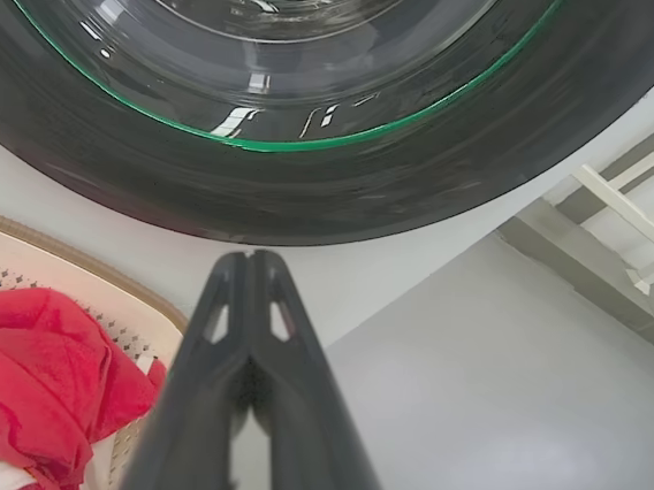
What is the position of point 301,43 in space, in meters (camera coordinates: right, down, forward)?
(-0.019, -0.148, 0.403)

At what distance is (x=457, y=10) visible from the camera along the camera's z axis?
1.225 ft

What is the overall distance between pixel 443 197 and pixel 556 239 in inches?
51.29

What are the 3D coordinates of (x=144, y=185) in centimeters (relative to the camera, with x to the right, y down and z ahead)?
(-13.7, -4.5, 40.8)

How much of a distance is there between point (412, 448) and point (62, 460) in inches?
24.64

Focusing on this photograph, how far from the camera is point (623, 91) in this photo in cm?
34.4

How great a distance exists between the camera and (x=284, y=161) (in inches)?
16.04

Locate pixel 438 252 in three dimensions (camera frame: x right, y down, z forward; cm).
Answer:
(8.8, 0.5, 46.6)

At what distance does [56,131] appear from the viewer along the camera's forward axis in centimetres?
38.1

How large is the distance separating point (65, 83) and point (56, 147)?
0.047m

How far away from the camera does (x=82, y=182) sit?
0.400m

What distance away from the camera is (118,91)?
1.251 feet

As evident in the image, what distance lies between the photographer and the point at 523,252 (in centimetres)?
162.2

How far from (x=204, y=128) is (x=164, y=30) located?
75 mm

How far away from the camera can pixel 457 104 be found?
0.388 m

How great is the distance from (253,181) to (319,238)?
0.213ft

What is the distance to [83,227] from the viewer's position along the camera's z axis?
0.455m

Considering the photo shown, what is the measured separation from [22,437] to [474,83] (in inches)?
15.16
